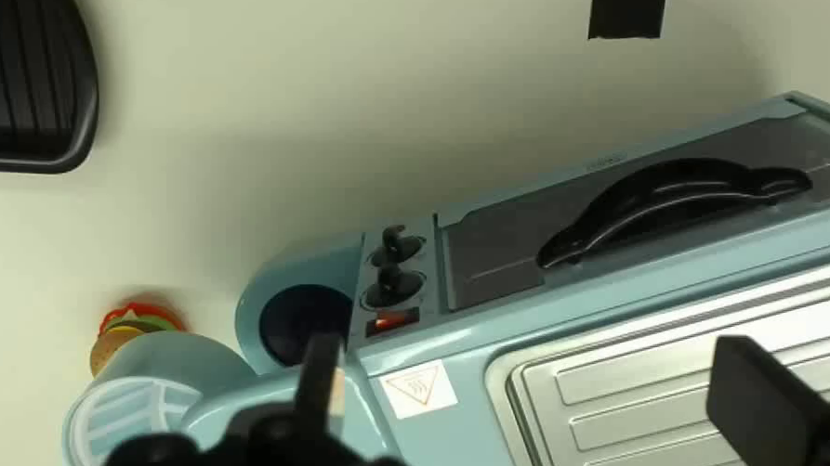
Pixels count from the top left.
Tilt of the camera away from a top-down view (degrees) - 24 degrees
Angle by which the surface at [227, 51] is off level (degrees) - 0 degrees
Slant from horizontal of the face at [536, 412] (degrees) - 2 degrees
